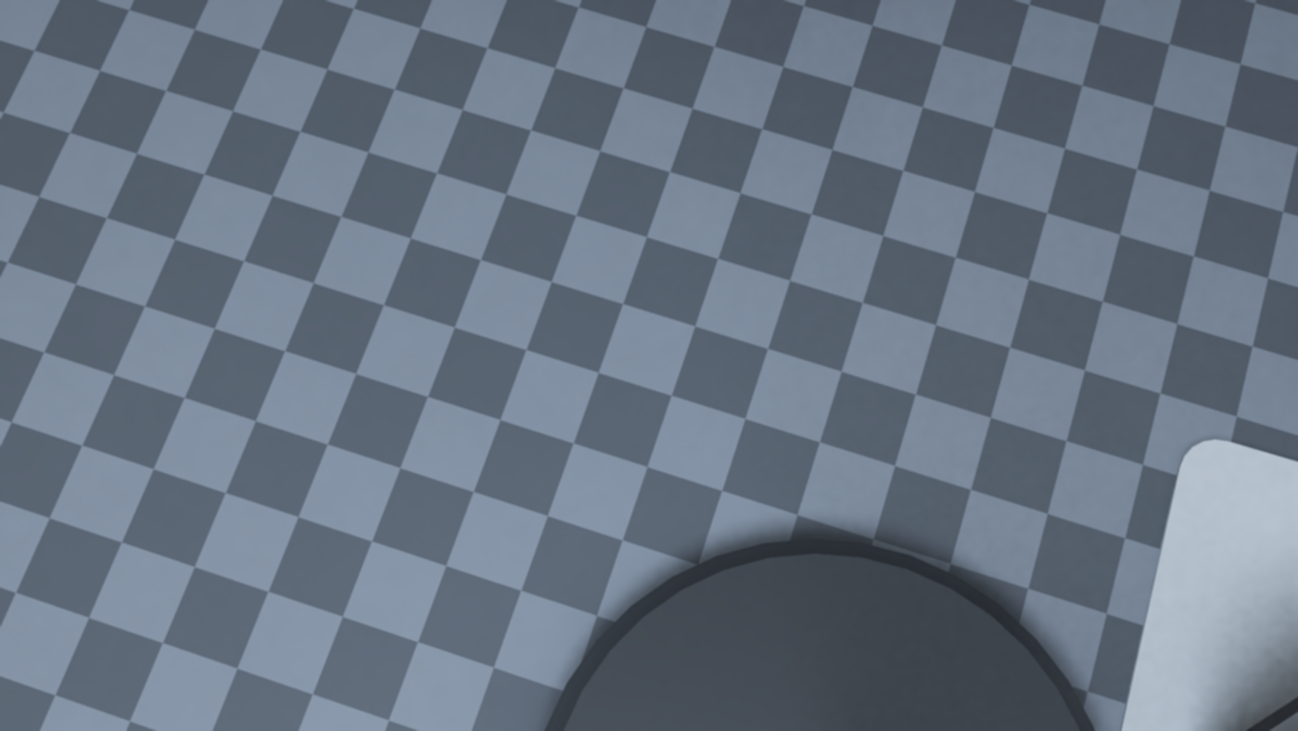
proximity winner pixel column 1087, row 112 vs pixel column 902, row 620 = pixel column 902, row 620
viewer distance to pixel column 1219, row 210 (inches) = 19
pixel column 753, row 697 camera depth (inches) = 16
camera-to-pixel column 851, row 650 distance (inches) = 16
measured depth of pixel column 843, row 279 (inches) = 18
